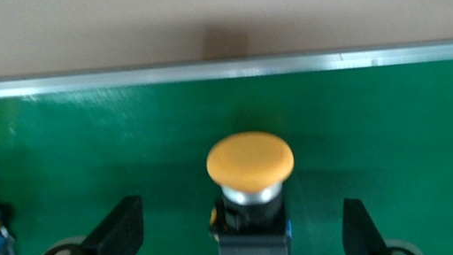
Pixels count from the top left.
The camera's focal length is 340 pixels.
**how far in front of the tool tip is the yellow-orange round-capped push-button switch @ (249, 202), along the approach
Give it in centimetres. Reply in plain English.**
Counting only the direction the gripper points, the yellow-orange round-capped push-button switch @ (249, 202) is ahead of the jaw tips by 1.1 centimetres.

